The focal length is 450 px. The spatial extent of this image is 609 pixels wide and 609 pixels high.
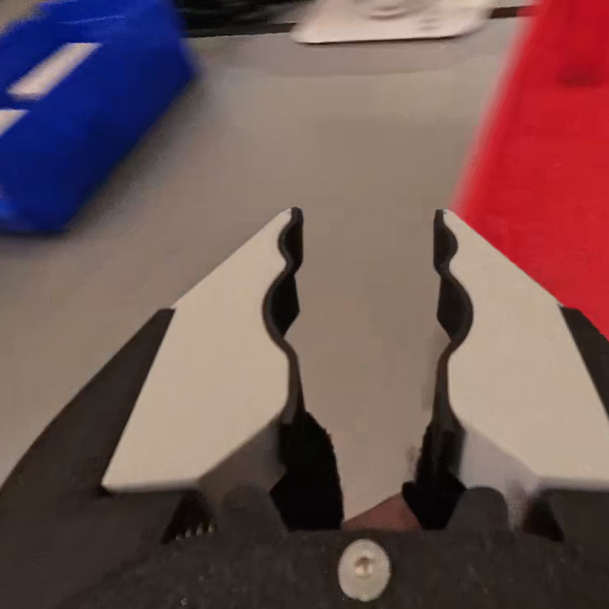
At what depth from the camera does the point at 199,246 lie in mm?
389

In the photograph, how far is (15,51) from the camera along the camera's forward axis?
58.1cm

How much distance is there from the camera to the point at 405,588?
0.051 meters

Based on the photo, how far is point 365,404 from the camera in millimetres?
262

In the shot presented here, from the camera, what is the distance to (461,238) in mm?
109

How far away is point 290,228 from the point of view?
0.399 feet

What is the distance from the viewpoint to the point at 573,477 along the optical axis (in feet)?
0.197

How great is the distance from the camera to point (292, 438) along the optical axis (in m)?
0.077

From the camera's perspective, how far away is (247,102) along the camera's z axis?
49.2 centimetres
